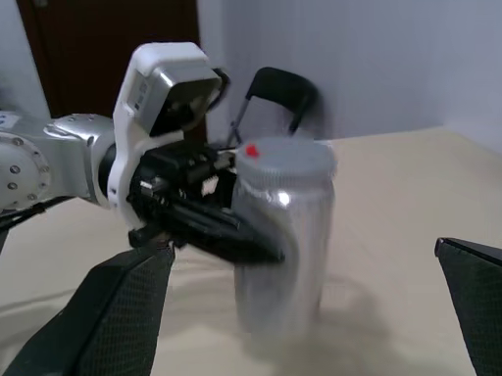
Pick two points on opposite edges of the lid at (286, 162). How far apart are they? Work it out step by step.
True size ≈ 5.2 cm
Opposite edges: (235, 162), (335, 162)
Apparent size = 335 − 235 = 100 px
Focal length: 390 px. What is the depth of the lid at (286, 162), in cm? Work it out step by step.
Distance = focal length × true size ÷ apparent size = 390 × 5.2 ÷ 100 = 20.3 cm
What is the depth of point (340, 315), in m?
0.359
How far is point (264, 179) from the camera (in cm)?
19.4
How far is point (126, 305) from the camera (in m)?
0.072
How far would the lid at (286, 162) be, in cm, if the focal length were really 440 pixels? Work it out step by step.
Distance = focal length × true size ÷ apparent size = 440 × 5.2 ÷ 100 = 22.9 cm
